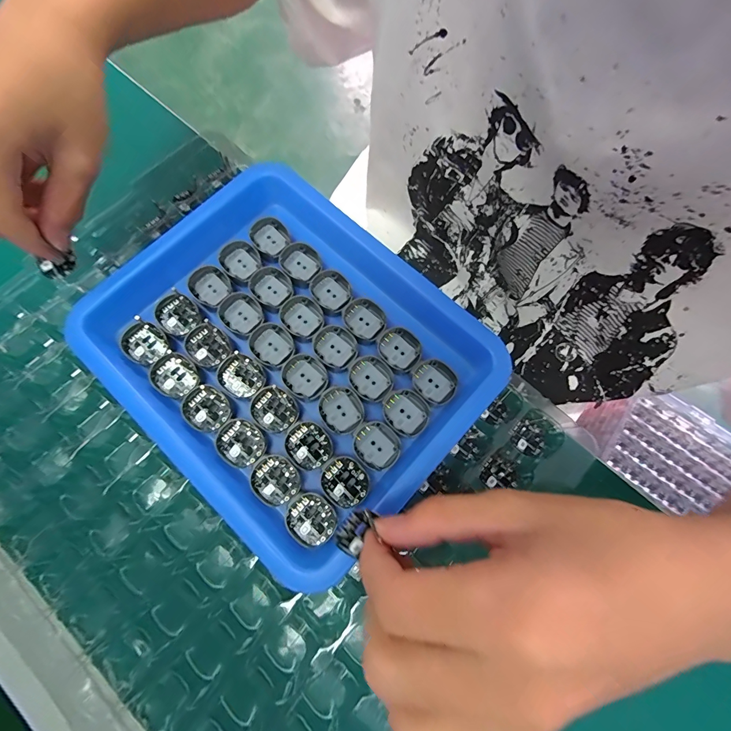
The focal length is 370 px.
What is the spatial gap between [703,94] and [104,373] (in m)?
0.330

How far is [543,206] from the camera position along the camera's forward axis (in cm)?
26.2

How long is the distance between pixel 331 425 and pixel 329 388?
2.3 cm

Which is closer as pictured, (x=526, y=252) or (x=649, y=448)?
(x=526, y=252)

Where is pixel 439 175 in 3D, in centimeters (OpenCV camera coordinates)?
(6.0, -15.5, 29.8)

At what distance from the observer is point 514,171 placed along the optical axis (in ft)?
0.853

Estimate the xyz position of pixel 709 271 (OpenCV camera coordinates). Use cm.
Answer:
(19.0, -5.2, 20.2)

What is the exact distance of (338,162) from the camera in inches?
48.93

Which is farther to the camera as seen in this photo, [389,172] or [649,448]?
[649,448]

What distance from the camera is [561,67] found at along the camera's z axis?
19.1 centimetres

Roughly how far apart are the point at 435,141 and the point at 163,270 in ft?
0.719

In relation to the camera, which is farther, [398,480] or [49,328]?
[49,328]

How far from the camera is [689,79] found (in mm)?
157

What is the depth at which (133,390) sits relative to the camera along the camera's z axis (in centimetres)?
21.8

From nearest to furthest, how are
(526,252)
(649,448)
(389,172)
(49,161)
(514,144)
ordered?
(49,161)
(514,144)
(526,252)
(389,172)
(649,448)

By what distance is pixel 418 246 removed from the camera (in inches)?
14.57

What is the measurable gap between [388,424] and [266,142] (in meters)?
1.447

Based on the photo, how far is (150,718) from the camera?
20.2cm

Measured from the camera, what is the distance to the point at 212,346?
0.230 m

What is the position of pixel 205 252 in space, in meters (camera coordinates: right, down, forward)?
(-0.111, -0.078, 0.253)

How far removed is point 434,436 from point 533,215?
0.609ft

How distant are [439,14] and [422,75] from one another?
0.035 meters

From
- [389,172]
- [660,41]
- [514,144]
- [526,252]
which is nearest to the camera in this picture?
[660,41]
